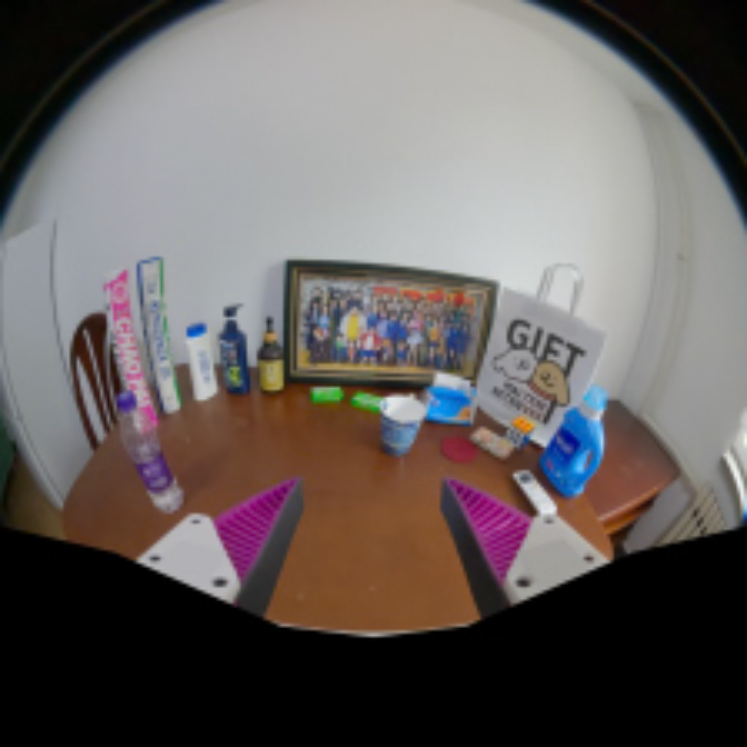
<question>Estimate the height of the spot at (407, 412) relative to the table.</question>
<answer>8.2 cm</answer>
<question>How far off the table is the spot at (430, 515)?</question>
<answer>0.0 cm</answer>
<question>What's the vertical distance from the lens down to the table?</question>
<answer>43.6 cm</answer>
